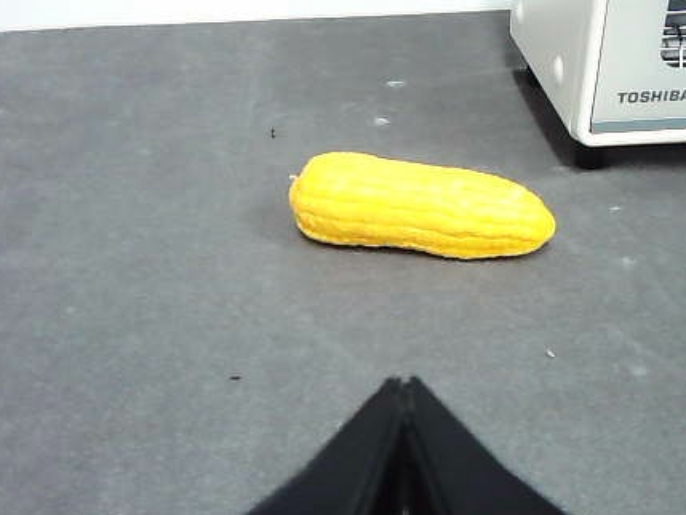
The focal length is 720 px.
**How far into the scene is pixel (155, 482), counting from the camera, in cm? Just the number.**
26.4

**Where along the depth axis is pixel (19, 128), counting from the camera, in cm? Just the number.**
53.6

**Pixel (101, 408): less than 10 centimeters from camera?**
no

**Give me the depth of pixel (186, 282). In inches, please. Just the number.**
14.4

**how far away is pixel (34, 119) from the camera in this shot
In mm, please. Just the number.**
549

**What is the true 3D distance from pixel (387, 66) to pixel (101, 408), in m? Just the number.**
0.402

